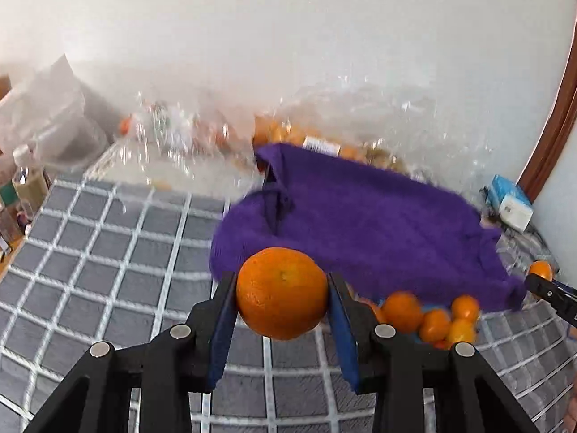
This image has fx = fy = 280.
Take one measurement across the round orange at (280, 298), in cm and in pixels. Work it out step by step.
True span ≈ 3.8 cm
Endpoints: (276, 339), (287, 248)
Span in pixels = √((287 - 276)² + (339 - 248)²) = 92 px
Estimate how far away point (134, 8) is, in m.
0.355
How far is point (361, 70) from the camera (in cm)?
44.5
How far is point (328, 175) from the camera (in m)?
0.390
